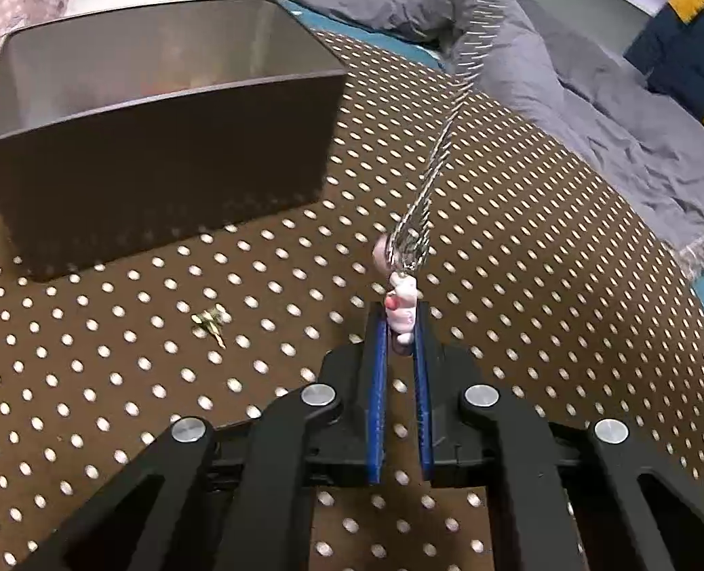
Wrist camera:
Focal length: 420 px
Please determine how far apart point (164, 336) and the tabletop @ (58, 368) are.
I'd say 4 cm.
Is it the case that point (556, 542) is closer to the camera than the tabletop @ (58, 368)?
Yes.
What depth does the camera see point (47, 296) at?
Roughly 13 cm from the viewpoint.
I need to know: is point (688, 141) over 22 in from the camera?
Yes.
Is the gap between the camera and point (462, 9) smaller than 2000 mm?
Yes.
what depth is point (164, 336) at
Around 14 cm.
